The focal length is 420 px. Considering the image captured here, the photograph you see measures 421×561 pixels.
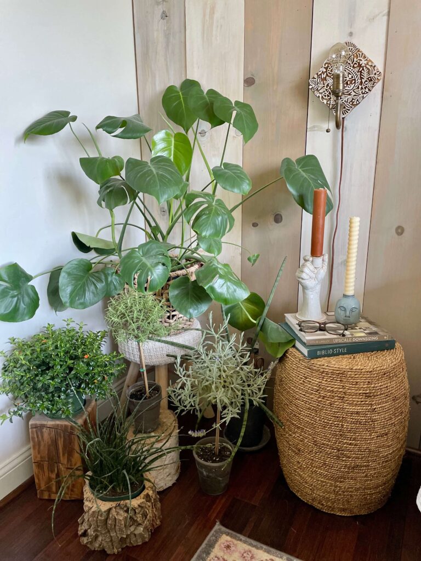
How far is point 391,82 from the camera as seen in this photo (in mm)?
1392

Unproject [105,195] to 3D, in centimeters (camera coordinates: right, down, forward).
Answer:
(-37, -30, 148)

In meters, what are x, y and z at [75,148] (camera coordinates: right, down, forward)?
(-0.51, -0.50, 1.58)

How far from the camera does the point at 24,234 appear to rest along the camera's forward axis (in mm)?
1415

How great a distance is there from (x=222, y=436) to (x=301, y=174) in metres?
1.08

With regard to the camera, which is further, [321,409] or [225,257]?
[225,257]

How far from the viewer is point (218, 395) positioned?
4.19 feet

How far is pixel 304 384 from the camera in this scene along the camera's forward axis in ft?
4.17

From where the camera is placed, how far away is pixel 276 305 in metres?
1.75

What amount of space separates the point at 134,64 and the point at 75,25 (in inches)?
13.8

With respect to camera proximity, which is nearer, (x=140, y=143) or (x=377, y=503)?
(x=377, y=503)

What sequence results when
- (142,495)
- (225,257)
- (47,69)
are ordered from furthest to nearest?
(225,257)
(47,69)
(142,495)

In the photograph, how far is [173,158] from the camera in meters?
1.41

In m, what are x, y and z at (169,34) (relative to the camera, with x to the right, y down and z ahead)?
(-0.17, -1.03, 1.74)

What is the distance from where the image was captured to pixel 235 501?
1409mm

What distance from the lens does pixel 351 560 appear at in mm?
1192

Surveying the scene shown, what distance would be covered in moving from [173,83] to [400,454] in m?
1.66

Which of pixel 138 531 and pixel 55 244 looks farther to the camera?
pixel 55 244

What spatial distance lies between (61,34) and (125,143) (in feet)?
1.57

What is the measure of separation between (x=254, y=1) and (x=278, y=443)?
1.61m

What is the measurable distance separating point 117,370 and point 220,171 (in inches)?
30.4

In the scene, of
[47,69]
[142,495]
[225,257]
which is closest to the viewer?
[142,495]

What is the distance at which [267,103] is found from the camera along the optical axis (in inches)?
63.3
